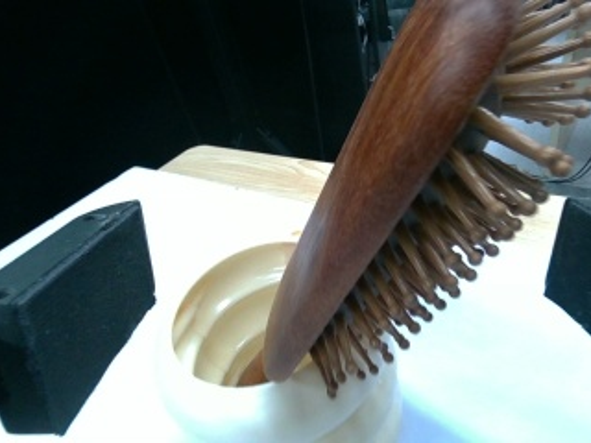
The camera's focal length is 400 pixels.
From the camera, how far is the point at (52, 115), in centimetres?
105.4 cm
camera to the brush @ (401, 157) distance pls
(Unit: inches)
2.6 in
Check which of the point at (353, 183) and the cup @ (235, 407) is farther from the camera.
The cup @ (235, 407)
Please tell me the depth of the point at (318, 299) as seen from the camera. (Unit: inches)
3.7 in
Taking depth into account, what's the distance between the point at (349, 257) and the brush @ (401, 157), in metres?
0.024 m
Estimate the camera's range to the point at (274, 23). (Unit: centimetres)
123.3 cm
